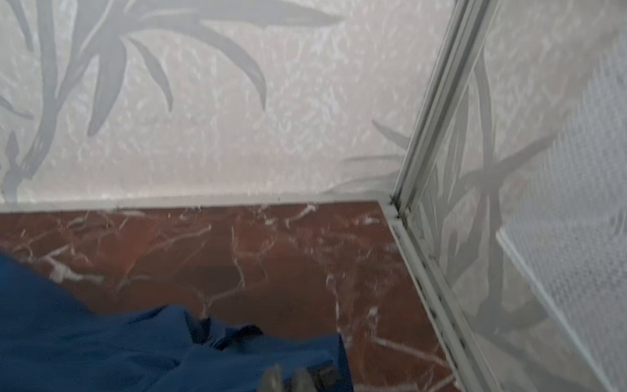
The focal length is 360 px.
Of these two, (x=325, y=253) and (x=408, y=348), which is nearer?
(x=408, y=348)

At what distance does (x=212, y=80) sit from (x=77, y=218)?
259mm

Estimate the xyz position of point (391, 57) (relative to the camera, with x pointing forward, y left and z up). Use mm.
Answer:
(481, -100, 172)

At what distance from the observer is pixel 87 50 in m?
0.399

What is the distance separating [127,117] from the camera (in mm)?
460

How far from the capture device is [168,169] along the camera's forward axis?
52.0 centimetres

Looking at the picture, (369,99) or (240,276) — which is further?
(369,99)

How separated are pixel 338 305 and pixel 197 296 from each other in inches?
6.56

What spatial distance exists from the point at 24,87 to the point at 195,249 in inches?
11.04

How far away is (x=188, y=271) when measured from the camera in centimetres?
44.2

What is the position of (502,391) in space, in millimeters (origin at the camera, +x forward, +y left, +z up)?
(446, -213, -208)

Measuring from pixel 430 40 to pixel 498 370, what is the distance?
0.384 metres

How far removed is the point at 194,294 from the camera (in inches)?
16.67

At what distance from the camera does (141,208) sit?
1.647 feet

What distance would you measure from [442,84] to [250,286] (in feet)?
1.137

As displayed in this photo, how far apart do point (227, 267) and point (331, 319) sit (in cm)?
14.1

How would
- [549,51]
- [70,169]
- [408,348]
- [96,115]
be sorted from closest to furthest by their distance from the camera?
1. [549,51]
2. [408,348]
3. [96,115]
4. [70,169]

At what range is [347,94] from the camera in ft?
1.649

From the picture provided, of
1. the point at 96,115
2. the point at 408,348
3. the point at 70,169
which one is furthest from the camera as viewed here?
the point at 70,169

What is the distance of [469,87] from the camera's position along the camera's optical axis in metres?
0.480

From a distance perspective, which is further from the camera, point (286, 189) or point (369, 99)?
point (286, 189)

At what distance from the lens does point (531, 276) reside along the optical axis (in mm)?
248

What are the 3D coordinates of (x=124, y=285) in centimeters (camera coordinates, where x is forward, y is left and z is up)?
(41.6, 22.5, -10.0)
